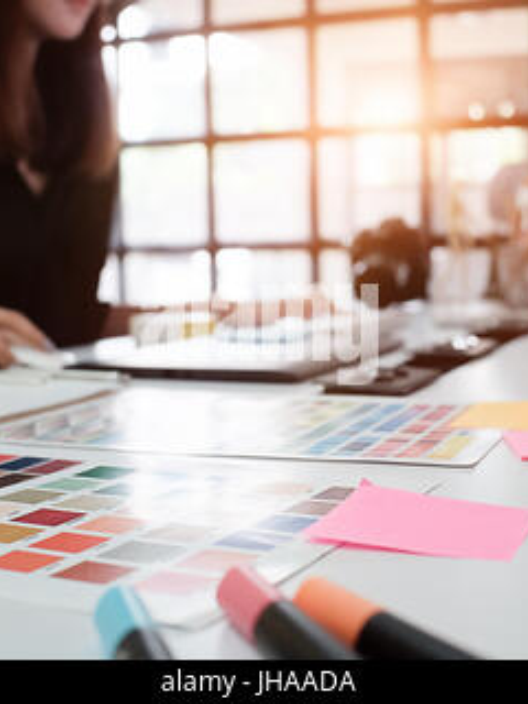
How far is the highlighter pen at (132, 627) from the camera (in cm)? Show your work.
Opposite edges: (113, 586), (154, 660)
Actual size across the line of sight ≈ 3.2 cm
Size in the image = √((154 - 113)² + (660 - 586)²) = 85 px
Focal length ≈ 940 px
Depth = focal length · actual size / size in the image = 940 · 3.2 / 85 = 35.4 cm
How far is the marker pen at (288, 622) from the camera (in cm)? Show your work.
Opposite edges: (232, 567), (346, 660)
Actual size across the line of sight ≈ 5.7 cm
Size in the image = √((346 - 232)² + (660 - 567)²) = 147 px
Depth = focal length · actual size / size in the image = 940 · 5.7 / 147 = 36.4 cm
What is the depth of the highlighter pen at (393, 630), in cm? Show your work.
Opposite edges: (312, 577), (473, 659)
Actual size across the line of sight ≈ 6.8 cm
Size in the image = √((473 - 312)² + (659 - 577)²) = 181 px
Depth = focal length · actual size / size in the image = 940 · 6.8 / 181 = 35.3 cm
